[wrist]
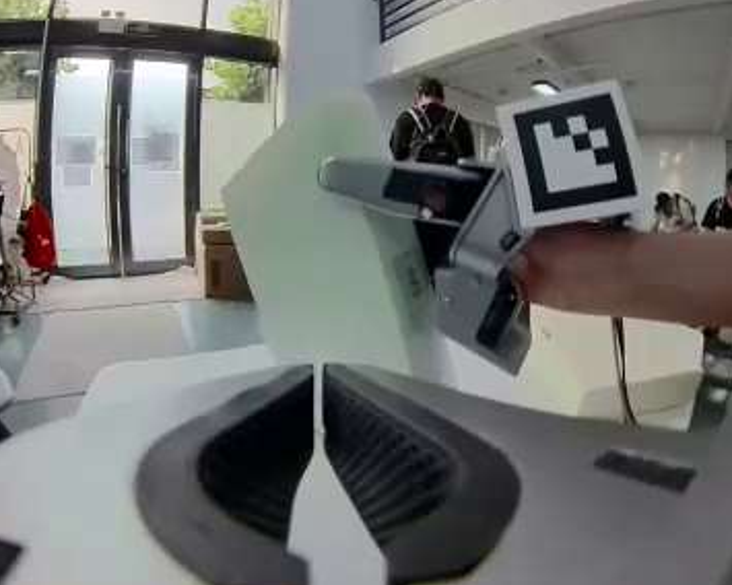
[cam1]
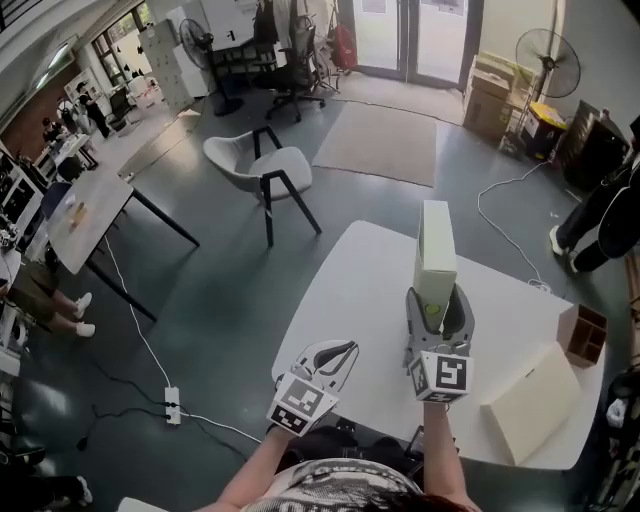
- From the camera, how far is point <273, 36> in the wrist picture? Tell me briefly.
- It's 2.70 m away.
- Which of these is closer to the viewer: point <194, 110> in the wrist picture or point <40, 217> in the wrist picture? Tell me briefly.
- Closer: point <40, 217> in the wrist picture
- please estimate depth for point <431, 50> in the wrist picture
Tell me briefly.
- Point <431, 50> in the wrist picture sits about 2.54 m away.
